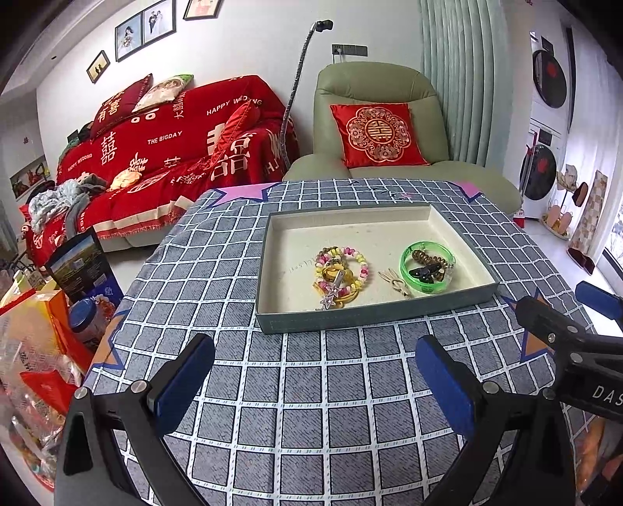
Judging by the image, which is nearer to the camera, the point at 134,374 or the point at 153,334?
the point at 134,374

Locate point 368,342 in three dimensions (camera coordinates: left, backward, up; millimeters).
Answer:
(-54, -230, -76)

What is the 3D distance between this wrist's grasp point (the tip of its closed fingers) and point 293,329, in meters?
0.114

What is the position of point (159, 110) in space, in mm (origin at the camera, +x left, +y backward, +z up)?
(1080, -1155, 1091)

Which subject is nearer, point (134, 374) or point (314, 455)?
point (314, 455)

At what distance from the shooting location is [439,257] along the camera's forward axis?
288 mm

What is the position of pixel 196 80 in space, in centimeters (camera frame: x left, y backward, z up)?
(89.0, -124.3, 140.5)

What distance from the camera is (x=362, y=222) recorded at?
0.396 m

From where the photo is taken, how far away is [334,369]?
20.9cm

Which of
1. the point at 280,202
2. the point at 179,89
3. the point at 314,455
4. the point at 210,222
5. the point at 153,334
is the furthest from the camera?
the point at 179,89

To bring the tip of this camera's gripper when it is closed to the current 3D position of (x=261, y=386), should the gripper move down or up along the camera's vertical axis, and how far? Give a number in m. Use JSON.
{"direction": "down", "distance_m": 0.076}

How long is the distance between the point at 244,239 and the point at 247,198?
0.180 meters

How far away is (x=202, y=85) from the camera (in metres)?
1.270

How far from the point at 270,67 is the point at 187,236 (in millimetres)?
1572

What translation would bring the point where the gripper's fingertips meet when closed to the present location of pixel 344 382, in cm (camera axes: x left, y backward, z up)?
(-2.8, -6.8, -7.0)

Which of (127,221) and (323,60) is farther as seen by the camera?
(323,60)

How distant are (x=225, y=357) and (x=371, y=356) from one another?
0.147 meters

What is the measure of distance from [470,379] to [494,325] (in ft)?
0.740

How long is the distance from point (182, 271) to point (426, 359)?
1.147 feet

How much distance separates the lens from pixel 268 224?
0.351 m

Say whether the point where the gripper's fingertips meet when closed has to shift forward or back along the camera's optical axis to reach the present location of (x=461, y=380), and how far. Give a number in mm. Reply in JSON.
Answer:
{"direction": "back", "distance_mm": 64}

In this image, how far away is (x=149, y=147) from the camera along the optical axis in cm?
126.0

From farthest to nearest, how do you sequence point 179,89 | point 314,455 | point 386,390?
1. point 179,89
2. point 386,390
3. point 314,455

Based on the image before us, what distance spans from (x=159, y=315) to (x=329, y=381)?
9.05 inches

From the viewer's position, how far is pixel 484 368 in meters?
0.185

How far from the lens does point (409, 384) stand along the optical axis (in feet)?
0.622

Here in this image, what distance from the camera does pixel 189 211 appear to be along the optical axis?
1.620 ft
